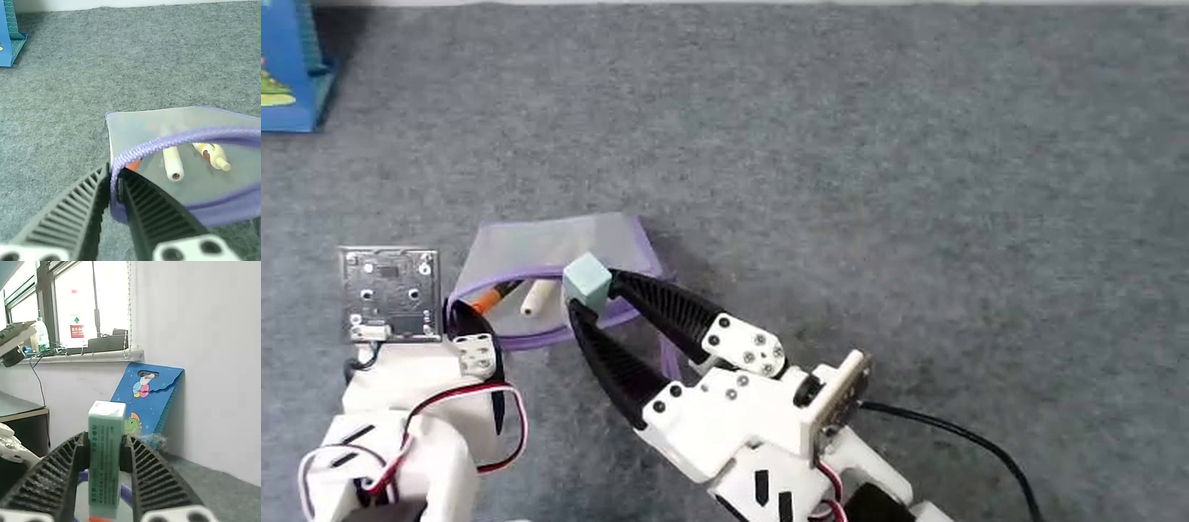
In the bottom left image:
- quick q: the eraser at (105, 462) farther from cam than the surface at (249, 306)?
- no
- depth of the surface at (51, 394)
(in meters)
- 1.10 m
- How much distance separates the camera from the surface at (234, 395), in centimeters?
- 50 cm
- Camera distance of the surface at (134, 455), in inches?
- 4 in
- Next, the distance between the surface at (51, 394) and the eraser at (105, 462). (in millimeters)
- 1039 mm
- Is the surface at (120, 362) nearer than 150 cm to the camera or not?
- yes
